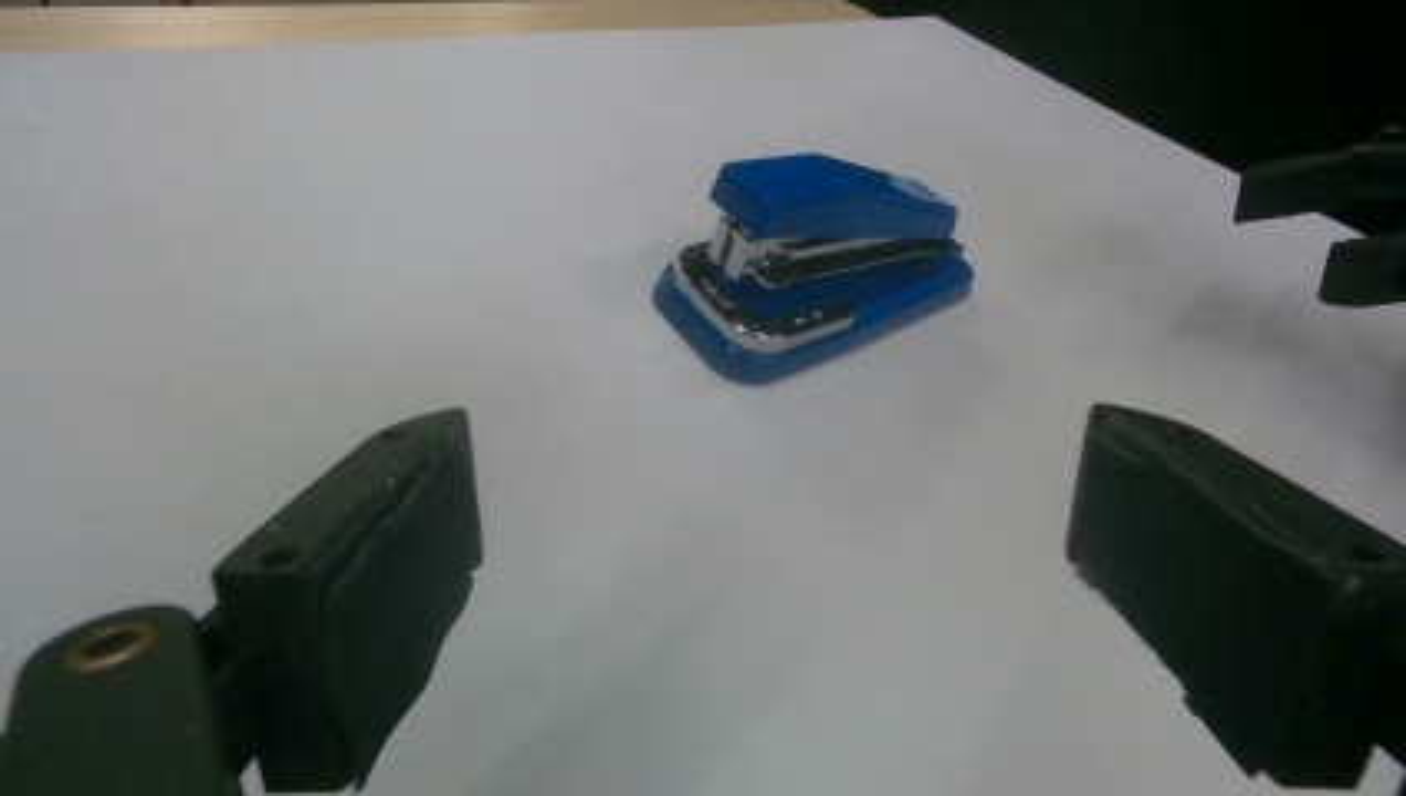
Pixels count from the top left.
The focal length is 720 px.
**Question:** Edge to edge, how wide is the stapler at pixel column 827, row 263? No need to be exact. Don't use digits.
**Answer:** Seven centimetres

